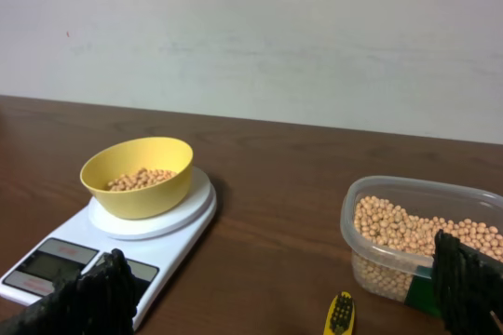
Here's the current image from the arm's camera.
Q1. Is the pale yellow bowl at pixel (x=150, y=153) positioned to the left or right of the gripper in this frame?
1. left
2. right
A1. 1

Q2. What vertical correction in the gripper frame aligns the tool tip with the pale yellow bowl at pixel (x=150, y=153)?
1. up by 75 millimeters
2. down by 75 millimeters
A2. 2

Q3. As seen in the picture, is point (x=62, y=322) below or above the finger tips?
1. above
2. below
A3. 2

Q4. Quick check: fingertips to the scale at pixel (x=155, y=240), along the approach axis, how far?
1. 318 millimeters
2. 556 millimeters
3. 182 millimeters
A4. 3

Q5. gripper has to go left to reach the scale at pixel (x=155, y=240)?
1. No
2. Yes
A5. 2

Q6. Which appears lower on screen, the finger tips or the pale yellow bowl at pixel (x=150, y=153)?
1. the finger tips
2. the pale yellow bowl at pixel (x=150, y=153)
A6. 1

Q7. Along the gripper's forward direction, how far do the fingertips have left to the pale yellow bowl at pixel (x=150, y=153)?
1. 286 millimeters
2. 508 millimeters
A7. 1

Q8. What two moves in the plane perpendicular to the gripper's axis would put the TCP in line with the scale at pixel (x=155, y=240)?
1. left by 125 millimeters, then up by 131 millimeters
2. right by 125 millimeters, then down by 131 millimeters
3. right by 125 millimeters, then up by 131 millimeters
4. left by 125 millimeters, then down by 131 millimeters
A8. 4

